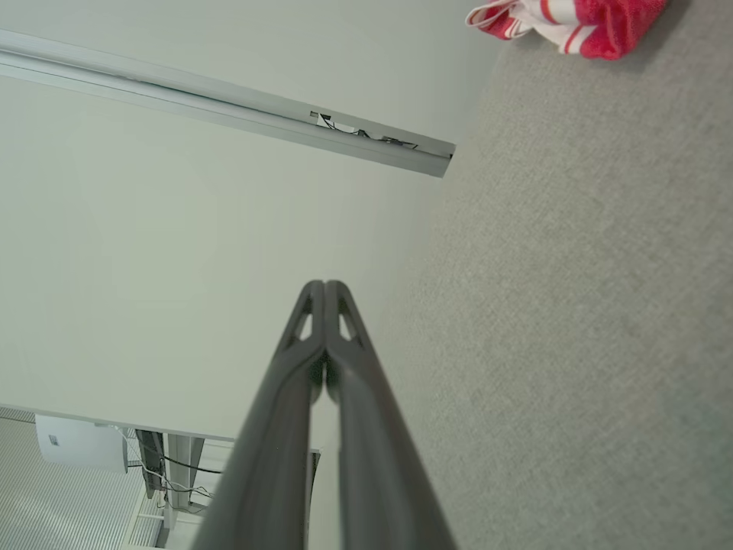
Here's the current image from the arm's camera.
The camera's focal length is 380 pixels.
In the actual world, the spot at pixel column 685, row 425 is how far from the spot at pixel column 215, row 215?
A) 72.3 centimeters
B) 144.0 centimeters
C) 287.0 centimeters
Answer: A
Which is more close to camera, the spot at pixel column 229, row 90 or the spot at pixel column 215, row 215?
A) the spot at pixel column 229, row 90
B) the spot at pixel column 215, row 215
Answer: A
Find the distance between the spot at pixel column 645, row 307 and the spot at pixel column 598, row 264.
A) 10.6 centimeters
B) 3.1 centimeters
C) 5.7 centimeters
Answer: B
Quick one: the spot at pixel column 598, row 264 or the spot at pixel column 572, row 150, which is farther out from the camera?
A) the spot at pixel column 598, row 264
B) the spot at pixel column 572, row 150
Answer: B
